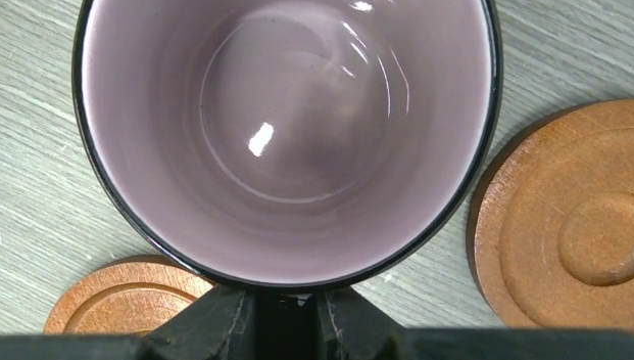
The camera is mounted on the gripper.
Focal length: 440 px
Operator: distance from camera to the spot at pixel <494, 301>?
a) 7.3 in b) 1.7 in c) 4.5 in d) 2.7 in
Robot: a)
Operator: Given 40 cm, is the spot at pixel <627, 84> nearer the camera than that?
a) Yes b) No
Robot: a)
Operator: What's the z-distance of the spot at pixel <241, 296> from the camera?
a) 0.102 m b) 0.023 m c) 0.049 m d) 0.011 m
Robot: a)
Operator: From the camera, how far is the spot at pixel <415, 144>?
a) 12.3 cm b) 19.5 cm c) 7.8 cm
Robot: a)
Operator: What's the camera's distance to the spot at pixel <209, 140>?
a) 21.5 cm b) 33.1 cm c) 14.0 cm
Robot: c)
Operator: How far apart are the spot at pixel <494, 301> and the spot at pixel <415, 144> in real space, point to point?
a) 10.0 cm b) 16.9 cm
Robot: a)
